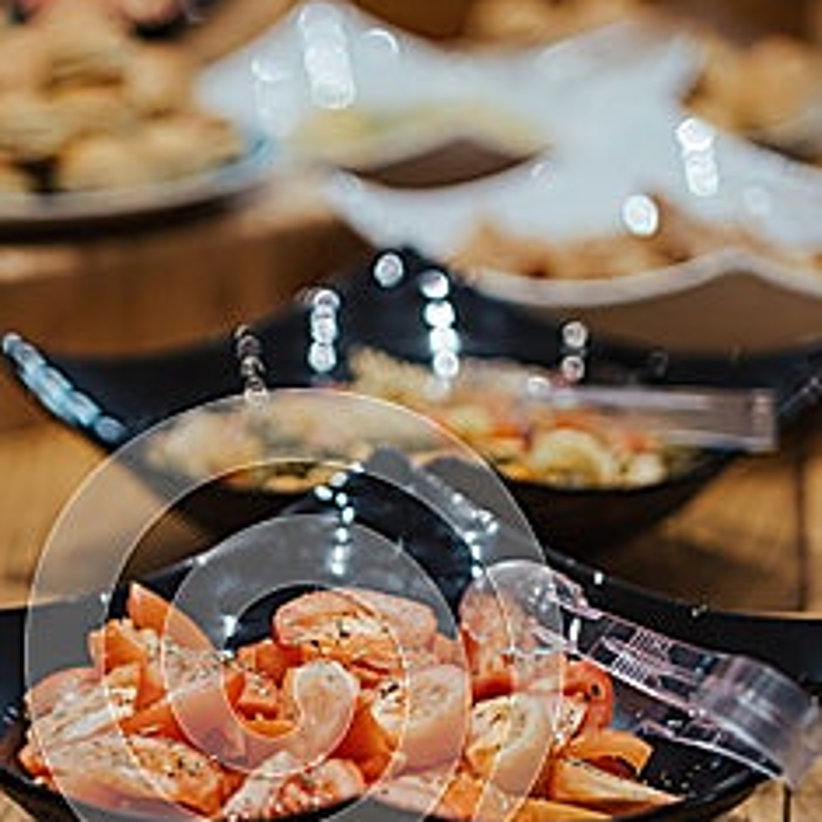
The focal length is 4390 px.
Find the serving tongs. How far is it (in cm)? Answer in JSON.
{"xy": [638, 407], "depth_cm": 172.2}
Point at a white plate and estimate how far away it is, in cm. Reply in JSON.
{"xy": [376, 89], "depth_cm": 229.7}
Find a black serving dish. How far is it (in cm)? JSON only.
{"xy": [316, 529], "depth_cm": 149.8}
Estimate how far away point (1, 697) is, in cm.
141.3
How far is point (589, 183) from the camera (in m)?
2.11
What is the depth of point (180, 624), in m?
1.43
